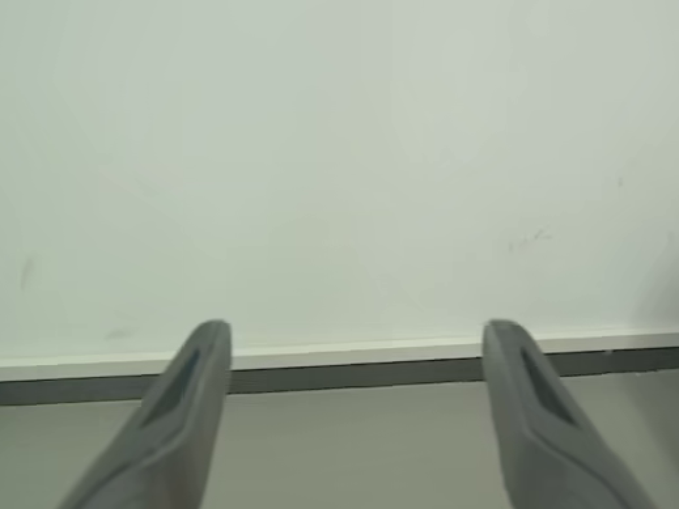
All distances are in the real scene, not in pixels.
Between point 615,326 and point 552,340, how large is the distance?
0.092 metres

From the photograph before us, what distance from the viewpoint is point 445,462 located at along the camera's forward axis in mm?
731

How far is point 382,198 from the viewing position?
0.729 meters

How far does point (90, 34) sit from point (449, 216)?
0.416m

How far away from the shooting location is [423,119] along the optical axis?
0.693 meters

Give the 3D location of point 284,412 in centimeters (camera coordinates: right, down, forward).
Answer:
(-6.9, 20.5, 81.1)

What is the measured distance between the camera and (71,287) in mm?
751

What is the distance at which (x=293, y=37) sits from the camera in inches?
25.48

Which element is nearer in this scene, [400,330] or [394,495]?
[394,495]

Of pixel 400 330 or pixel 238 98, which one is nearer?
pixel 238 98

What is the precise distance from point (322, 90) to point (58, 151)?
0.924ft

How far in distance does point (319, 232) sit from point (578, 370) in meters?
0.406

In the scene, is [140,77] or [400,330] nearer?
[140,77]

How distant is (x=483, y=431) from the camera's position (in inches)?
30.51

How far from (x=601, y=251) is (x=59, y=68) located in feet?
2.086

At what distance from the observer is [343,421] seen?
0.793m

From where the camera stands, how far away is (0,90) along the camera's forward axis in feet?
2.128

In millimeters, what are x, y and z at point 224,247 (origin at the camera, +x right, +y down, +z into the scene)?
(-131, -6, 744)

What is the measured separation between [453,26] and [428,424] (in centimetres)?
46.0

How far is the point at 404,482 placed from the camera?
706 millimetres

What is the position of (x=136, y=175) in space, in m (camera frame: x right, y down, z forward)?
(-0.215, -0.083, 0.698)
